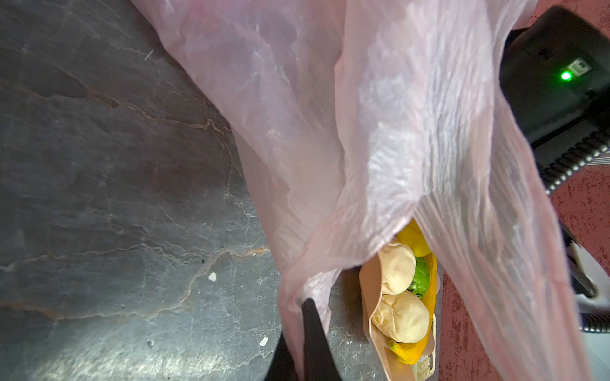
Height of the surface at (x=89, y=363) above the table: 0.000 m
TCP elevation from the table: 0.097 m
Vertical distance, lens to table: 0.165 m
